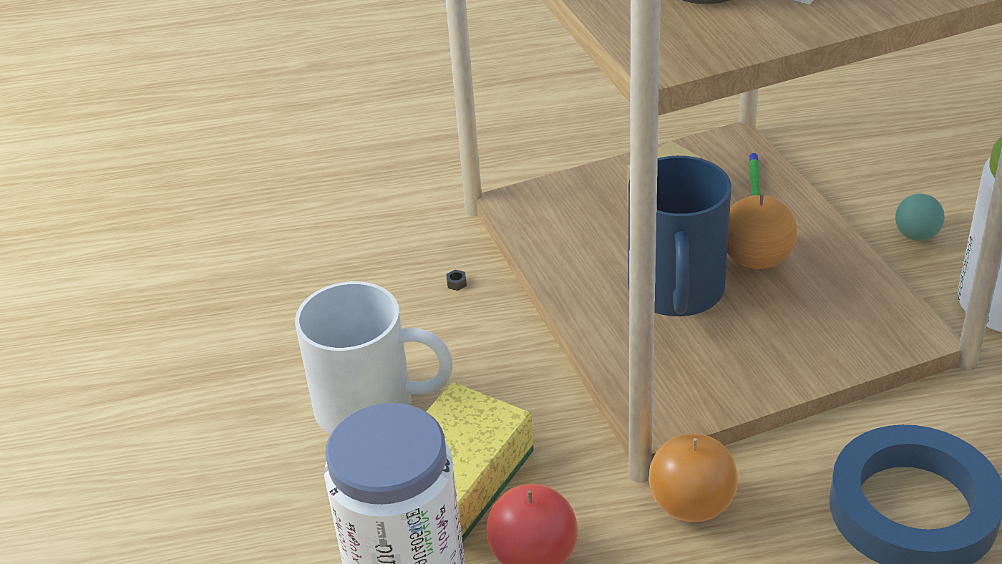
Input: Using depth, how far is the ball at (920, 217) from the jar at (393, 488), in centimeters? Use a full sentence.
Output: Taking depth into account, the ball at (920, 217) and the jar at (393, 488) are 56.4 centimeters apart.
Input: Looking at this photo, what's the depth of the jar at (393, 488), in centimeters? Use a full sentence.
Output: The distance between the camera and the jar at (393, 488) comes out to 78.9 centimeters.
Input: What's the camera depth reading for the ball at (920, 217), in centimeters? Tell me briefly.
Output: The depth of the ball at (920, 217) is 113.5 centimeters.
